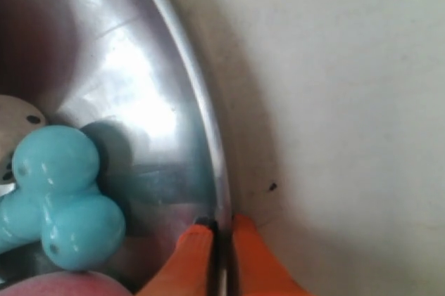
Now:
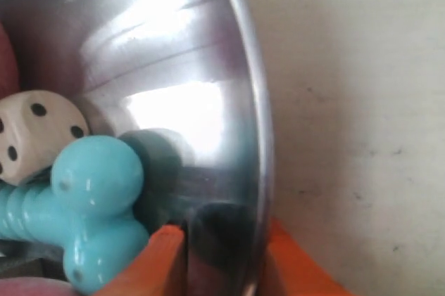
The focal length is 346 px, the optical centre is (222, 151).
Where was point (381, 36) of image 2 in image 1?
out of view
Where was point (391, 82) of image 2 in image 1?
out of view
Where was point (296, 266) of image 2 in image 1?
on the gripper
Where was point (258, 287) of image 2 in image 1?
on the gripper
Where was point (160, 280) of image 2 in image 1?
on the gripper
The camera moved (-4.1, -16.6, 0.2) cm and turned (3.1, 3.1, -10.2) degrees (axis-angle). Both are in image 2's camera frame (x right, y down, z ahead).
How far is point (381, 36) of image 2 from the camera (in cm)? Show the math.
Same point in image 1: out of view, so can't triangulate
Estimated depth ≈ 10.5 cm
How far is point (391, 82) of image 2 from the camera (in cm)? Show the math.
Same point in image 1: out of view, so can't triangulate
Estimated depth ≈ 10.5 cm
